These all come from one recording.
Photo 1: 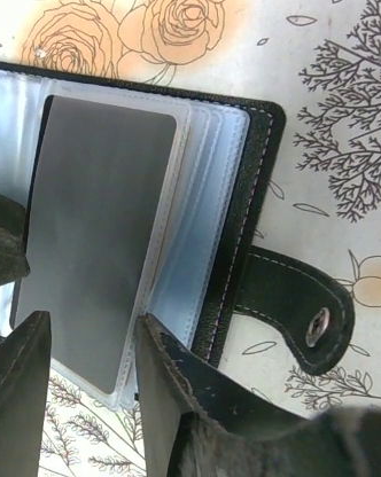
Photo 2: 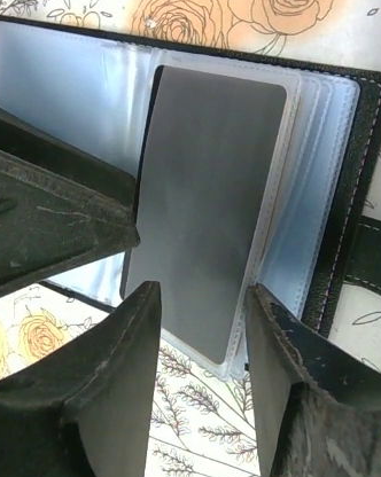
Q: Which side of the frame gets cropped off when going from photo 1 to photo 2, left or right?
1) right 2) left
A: 1) right
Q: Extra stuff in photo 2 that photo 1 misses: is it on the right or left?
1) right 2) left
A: 2) left
